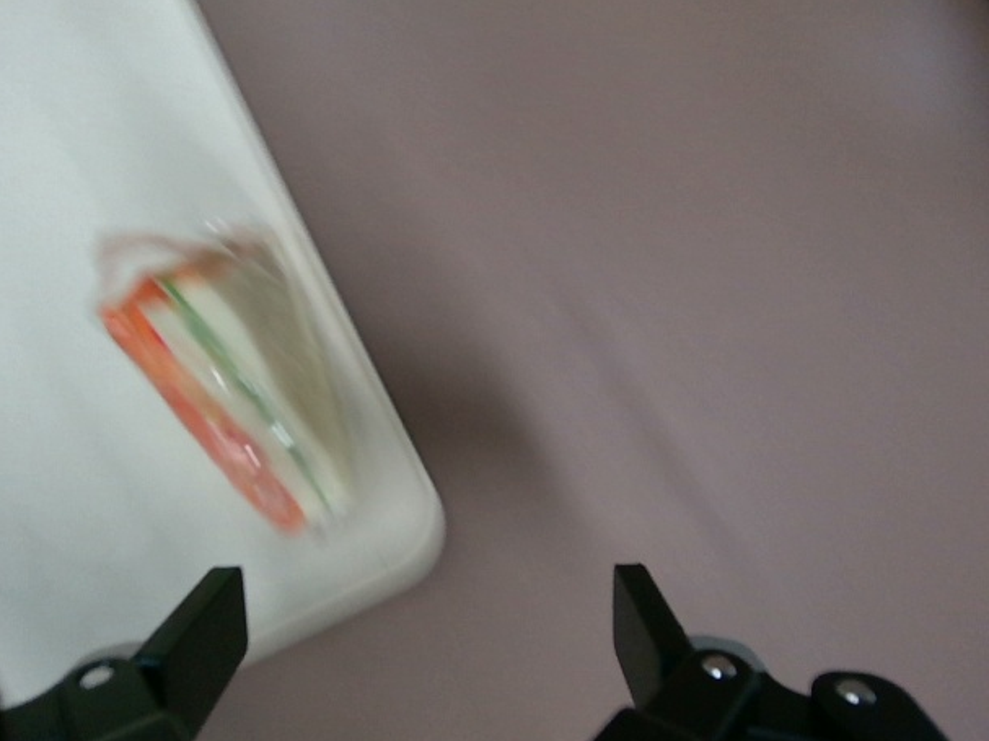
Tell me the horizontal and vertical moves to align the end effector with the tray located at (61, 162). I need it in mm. left: 206 millimetres / up: 131 millimetres
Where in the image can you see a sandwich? (232, 396)
